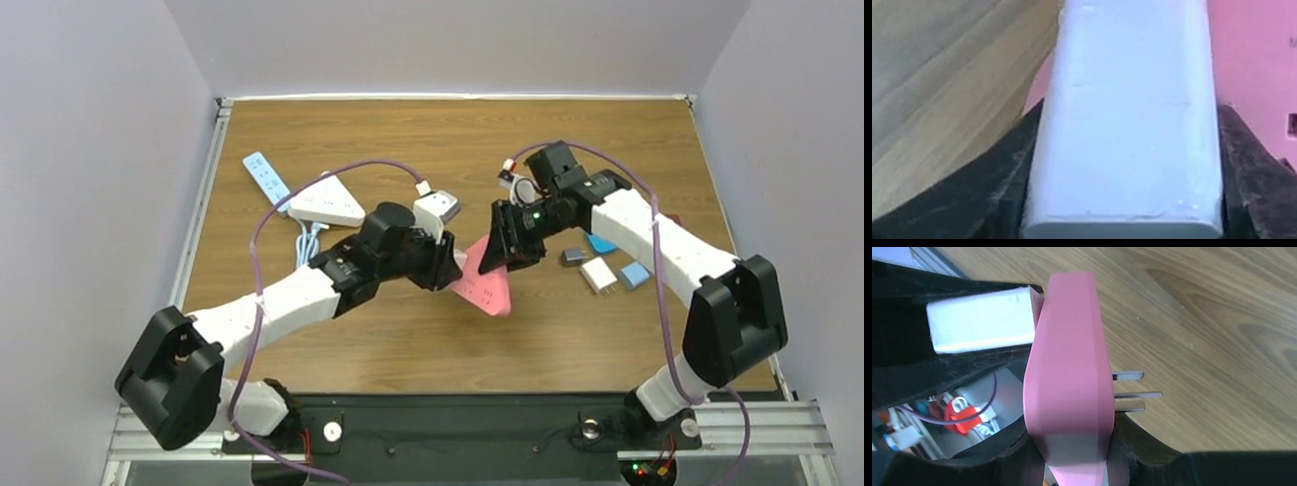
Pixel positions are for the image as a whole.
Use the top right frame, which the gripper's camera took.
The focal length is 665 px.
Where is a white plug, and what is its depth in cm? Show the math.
Pixel: (1126, 149)
Edges: (1027, 193), (1223, 193)
Apparent span = 1223 - 1027 = 196 px
Physical span ~ 2.8 cm
Distance from the camera = focal length * physical span / apparent span = 665 * 2.8 / 196 = 9.5 cm
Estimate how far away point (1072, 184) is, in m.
0.094
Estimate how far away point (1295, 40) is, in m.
0.133
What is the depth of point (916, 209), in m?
0.087
